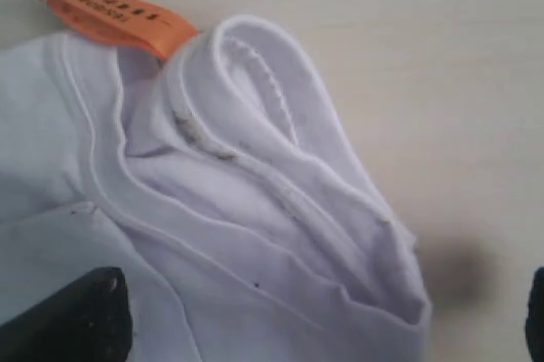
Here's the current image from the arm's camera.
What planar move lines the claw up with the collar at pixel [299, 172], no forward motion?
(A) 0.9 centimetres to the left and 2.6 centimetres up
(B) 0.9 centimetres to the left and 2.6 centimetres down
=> A
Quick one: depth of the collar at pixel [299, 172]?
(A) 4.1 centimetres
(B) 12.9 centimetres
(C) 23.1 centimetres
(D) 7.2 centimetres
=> B
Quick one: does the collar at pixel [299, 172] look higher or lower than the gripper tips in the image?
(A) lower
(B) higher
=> B
